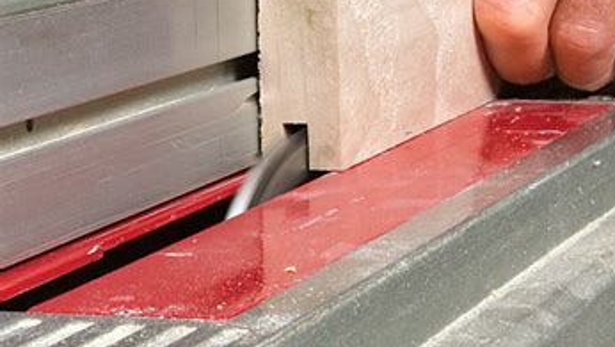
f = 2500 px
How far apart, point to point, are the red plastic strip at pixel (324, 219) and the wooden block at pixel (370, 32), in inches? 4 inches.
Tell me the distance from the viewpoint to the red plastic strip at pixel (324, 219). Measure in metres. 0.83 metres.
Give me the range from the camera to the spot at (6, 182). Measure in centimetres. 81 centimetres.
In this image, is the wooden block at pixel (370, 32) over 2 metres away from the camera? No.
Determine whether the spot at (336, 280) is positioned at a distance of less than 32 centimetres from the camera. No.
